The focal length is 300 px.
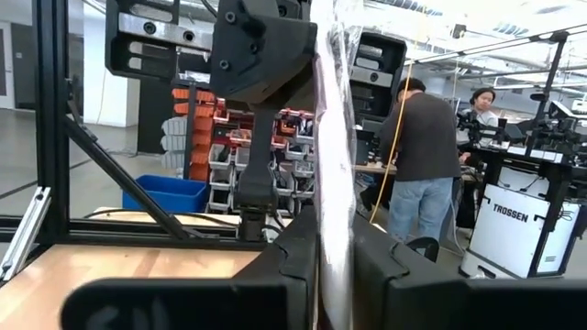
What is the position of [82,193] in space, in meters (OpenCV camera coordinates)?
(-1.951, 0.257, 2.686)

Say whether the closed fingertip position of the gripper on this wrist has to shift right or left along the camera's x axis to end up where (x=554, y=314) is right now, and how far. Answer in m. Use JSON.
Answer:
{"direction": "right", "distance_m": 0.020}

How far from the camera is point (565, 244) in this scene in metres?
1.941

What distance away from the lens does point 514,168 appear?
2.063 m

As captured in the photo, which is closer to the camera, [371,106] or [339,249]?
[339,249]

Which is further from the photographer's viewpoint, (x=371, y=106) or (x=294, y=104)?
(x=371, y=106)

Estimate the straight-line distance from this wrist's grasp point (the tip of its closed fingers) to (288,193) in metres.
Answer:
2.126

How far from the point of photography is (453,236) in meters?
2.685

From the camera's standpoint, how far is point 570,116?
172.4cm

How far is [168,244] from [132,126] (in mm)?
4480

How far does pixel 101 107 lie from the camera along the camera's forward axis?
429.7cm

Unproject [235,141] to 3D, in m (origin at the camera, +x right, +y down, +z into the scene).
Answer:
(-0.432, -0.176, 2.149)

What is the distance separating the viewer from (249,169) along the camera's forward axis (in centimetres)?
58.2

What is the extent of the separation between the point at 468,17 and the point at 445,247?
2950 millimetres

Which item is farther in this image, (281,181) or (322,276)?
(281,181)

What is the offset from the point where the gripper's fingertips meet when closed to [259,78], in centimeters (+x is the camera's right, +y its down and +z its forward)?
(-2.7, -5.9, 2.9)

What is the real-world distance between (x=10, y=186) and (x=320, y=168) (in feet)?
11.830

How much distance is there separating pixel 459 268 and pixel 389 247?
2759 millimetres

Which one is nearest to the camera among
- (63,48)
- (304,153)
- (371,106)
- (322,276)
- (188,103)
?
(322,276)

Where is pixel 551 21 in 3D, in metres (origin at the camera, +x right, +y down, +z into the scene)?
(3.042, -1.710, 3.473)

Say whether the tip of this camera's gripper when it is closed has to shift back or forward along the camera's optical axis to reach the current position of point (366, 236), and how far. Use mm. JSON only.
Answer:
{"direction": "back", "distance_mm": 31}

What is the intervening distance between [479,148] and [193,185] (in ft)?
6.951

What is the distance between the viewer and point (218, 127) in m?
2.198

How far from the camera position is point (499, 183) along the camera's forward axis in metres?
2.156

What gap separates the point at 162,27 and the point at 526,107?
4.963 m

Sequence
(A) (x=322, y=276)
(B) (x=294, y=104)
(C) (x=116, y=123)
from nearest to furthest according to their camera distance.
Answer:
(A) (x=322, y=276), (B) (x=294, y=104), (C) (x=116, y=123)

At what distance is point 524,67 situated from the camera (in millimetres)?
4145
